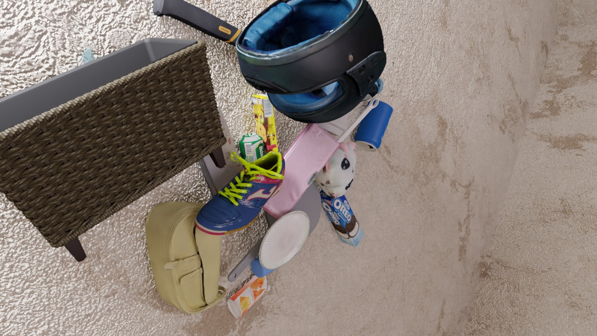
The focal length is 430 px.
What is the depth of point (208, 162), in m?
0.854
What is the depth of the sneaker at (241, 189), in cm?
83.6
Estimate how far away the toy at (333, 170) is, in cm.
114.4
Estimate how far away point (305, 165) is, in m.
0.965
